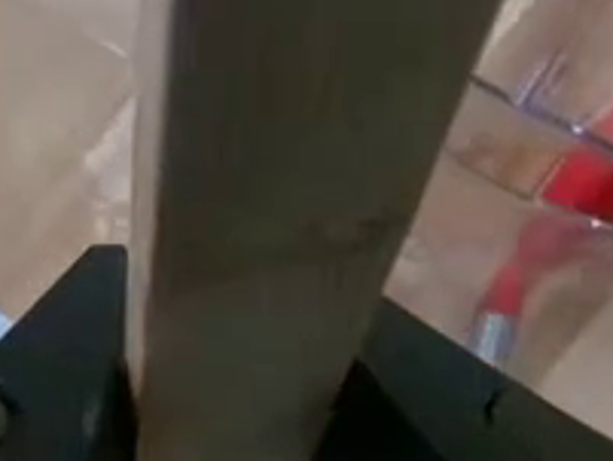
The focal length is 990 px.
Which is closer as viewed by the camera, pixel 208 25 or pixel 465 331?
pixel 208 25

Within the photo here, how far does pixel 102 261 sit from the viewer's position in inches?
4.02

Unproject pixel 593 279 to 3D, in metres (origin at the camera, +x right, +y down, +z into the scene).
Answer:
(0.094, 0.015, 0.360)

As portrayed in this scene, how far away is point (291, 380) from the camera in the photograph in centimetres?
7.6

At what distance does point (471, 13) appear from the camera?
48mm

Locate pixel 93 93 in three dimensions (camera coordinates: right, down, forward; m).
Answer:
(-0.069, -0.044, 0.310)

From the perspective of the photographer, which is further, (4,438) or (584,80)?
(584,80)

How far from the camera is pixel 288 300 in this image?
66 millimetres

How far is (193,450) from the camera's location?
0.08 metres

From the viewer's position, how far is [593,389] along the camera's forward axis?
36.1 cm

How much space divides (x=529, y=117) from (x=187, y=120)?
0.31 meters

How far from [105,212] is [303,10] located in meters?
0.27

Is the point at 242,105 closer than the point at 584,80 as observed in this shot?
Yes

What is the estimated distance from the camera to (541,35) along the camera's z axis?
35.3cm

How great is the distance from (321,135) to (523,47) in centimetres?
31.2

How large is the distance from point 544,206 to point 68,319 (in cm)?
28.6

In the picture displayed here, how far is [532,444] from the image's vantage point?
0.232ft

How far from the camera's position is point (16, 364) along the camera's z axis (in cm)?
7.6

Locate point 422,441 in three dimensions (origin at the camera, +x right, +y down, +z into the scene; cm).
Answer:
(0.7, 1.4, 7.1)

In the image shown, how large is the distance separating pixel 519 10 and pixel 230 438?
0.29 meters

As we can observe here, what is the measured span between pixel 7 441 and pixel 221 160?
0.085 ft
